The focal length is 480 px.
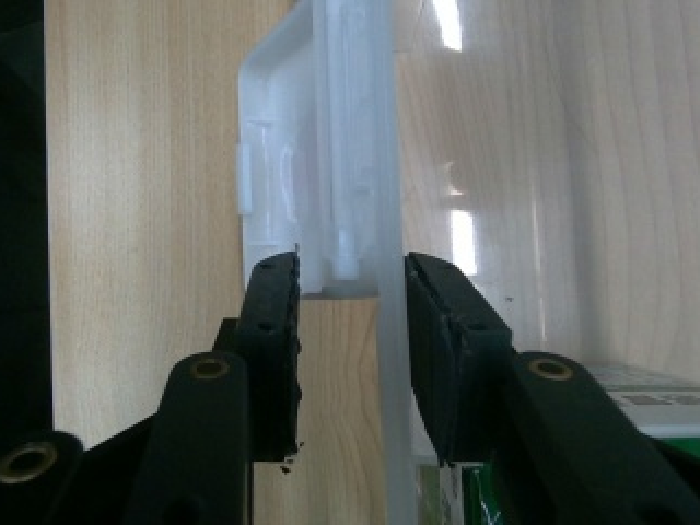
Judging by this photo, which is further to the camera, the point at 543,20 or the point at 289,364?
the point at 543,20

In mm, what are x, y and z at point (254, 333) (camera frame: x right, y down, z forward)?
(-16, 12, 77)

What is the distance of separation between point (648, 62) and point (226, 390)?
0.197 metres

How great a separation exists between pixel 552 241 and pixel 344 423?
0.333 feet

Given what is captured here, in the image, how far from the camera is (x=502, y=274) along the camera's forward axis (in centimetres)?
17.9

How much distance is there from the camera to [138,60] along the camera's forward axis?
0.183m

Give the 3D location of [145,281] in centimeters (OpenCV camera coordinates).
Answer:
(-8.0, 0.7, 17.8)

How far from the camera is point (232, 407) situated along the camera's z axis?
0.205 feet

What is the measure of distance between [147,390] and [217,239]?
64mm

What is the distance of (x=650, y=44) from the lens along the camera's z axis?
185 mm

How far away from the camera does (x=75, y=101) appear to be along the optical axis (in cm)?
18.2

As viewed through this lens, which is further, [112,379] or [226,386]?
[112,379]

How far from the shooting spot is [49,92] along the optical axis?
0.596ft

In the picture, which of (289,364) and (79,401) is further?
(79,401)

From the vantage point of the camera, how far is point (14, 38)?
27.9cm

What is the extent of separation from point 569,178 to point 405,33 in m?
0.082

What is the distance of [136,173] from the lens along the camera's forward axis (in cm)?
18.1
